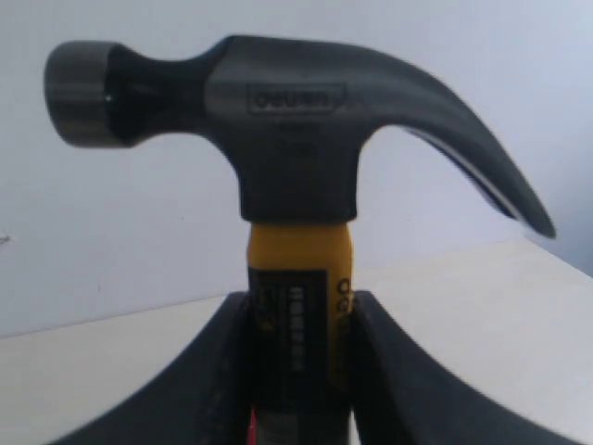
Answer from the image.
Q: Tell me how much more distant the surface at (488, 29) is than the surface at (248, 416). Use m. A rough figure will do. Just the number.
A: 0.42
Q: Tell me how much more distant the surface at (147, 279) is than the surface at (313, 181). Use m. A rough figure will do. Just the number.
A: 0.45
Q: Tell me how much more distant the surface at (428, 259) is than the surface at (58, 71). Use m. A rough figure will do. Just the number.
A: 0.56
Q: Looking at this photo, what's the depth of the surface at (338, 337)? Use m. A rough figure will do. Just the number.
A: 0.10
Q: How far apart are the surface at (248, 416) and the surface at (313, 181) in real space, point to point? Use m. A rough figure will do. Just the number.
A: 0.06
